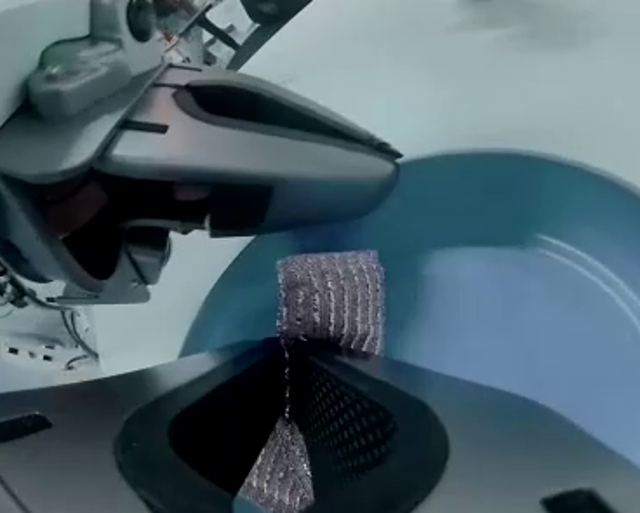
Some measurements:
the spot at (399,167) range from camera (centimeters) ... 11
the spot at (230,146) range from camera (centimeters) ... 9
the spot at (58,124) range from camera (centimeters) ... 6
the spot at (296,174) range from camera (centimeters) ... 10
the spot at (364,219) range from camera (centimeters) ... 12
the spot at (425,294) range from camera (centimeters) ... 12
